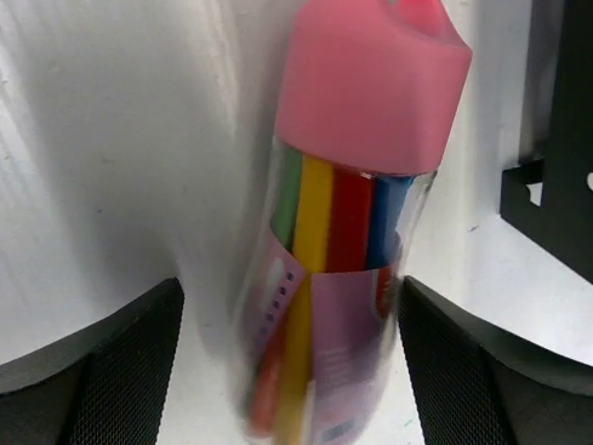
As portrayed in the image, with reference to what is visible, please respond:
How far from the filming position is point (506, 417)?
0.07 meters

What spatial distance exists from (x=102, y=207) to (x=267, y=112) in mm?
53

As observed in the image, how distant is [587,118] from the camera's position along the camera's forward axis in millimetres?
125

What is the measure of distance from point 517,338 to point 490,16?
0.10 m

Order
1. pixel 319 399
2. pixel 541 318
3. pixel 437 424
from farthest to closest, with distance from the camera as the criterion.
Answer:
pixel 541 318
pixel 319 399
pixel 437 424

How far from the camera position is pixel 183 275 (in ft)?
0.49

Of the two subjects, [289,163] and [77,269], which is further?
[77,269]

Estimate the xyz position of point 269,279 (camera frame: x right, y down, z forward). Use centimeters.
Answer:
(-0.7, 1.4, 12.0)

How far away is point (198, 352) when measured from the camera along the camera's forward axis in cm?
16.8

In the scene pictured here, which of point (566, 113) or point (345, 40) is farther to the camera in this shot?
point (566, 113)

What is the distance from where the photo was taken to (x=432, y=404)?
107mm

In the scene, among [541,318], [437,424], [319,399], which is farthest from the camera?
[541,318]

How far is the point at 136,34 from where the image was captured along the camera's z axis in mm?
113

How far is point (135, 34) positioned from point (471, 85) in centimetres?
9.9

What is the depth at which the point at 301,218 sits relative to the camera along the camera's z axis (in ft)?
0.36

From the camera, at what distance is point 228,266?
0.15m

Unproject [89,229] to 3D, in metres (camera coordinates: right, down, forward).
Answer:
(-0.059, 0.002, 0.134)

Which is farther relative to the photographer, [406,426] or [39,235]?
[406,426]

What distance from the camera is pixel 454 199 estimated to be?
0.550 ft

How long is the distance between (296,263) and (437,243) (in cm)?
8.0

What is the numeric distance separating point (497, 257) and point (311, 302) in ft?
0.35

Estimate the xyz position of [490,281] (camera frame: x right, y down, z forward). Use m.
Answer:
(0.079, 0.024, 0.195)

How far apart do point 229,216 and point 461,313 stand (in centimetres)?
7.2
